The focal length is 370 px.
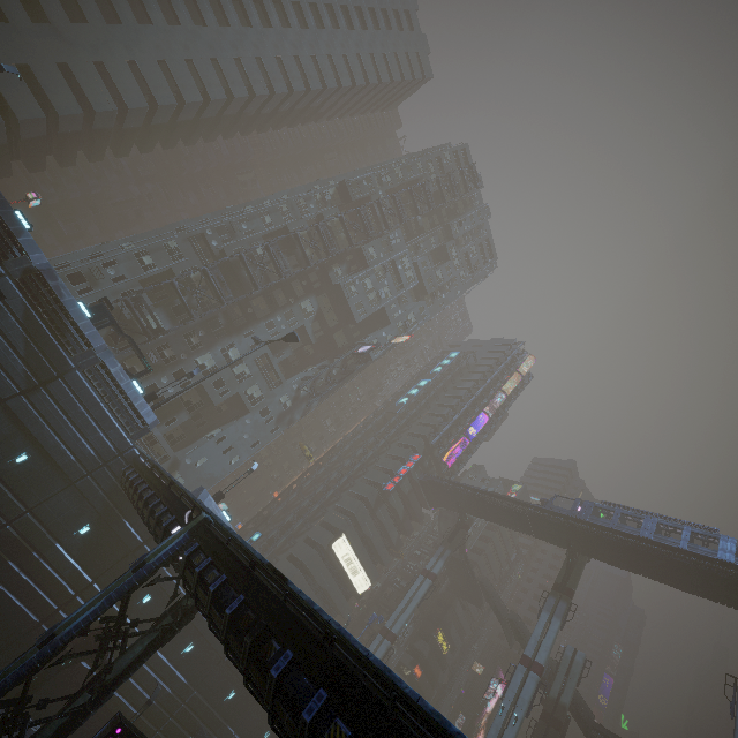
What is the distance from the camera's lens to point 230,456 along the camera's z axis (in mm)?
43000

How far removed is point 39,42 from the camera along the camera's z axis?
31656 mm

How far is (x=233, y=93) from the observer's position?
42.6m

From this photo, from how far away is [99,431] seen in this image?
2322 cm

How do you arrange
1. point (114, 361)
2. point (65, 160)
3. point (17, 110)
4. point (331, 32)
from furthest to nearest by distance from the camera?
1. point (331, 32)
2. point (65, 160)
3. point (17, 110)
4. point (114, 361)

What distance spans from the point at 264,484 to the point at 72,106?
6360cm

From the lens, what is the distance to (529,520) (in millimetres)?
47125

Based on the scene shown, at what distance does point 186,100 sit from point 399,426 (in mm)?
51820

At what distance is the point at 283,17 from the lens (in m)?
47.2

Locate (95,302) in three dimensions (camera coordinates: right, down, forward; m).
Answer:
(-24.75, -5.99, 33.34)

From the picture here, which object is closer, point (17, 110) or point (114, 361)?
point (114, 361)

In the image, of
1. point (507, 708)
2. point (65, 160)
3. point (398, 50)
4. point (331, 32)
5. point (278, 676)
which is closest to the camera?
point (278, 676)

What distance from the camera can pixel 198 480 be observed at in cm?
4075

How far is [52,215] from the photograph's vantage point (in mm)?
56406

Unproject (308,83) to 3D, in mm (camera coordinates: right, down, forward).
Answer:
(-8090, -38140, 49312)

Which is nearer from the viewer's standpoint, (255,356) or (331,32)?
(255,356)

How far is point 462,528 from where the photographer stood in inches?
2173

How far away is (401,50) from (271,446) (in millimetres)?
73902

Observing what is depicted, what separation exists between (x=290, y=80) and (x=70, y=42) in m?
23.2

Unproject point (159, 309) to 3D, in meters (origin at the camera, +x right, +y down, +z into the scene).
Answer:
(-20.77, -5.89, 36.62)

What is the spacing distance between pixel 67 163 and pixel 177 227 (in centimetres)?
1395

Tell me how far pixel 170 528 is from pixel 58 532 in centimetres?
1289
